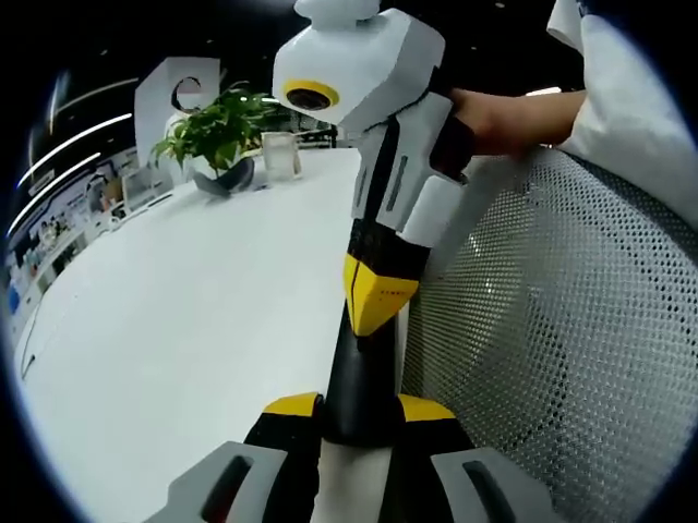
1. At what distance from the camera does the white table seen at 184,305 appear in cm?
roughly 18.4 centimeters
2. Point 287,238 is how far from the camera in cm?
roughly 29.0 centimeters
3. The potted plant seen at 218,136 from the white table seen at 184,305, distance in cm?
roughly 51.0 centimeters
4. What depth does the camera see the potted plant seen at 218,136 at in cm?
roughly 43.2 centimeters
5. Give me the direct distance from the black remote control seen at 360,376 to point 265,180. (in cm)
roughly 64.5 centimeters
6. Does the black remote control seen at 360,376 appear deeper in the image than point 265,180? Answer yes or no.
no
